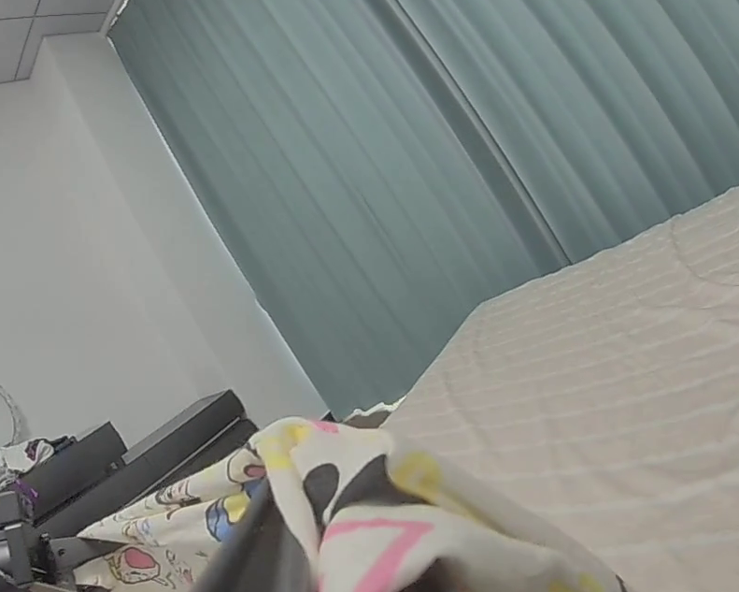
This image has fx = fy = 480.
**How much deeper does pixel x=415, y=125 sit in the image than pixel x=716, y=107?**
Approximately 0.56 m.

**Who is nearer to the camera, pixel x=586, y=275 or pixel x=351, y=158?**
I'd say pixel x=586, y=275.

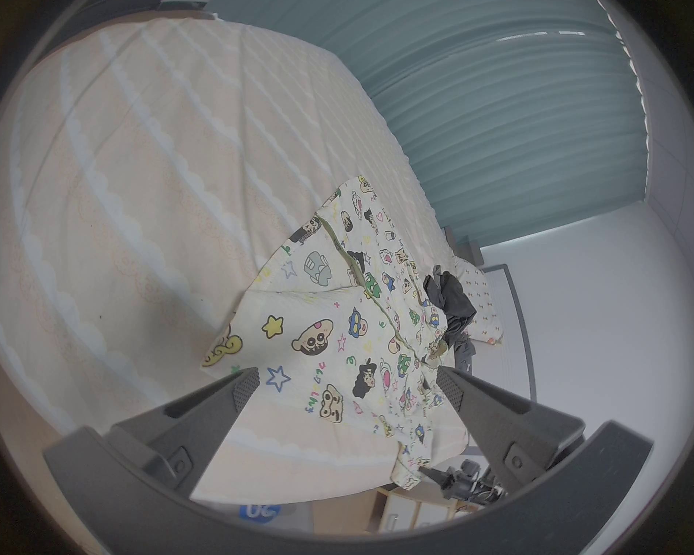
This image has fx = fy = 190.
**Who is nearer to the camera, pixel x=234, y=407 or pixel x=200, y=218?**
I'd say pixel x=234, y=407.

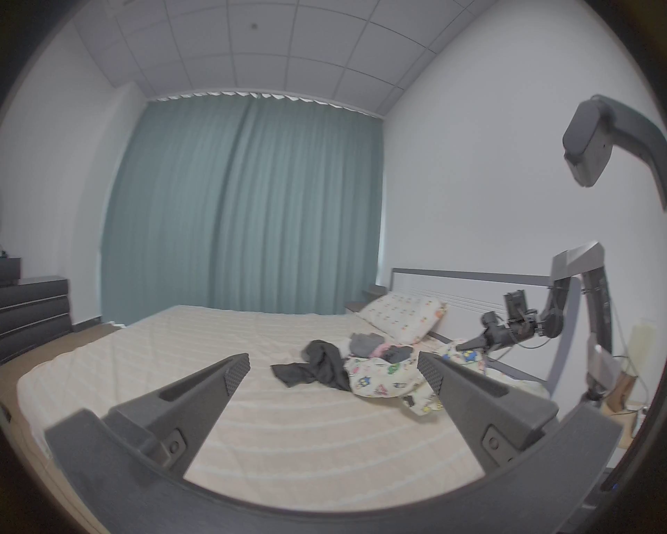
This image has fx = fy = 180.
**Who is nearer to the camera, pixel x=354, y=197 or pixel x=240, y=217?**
I'd say pixel x=240, y=217.

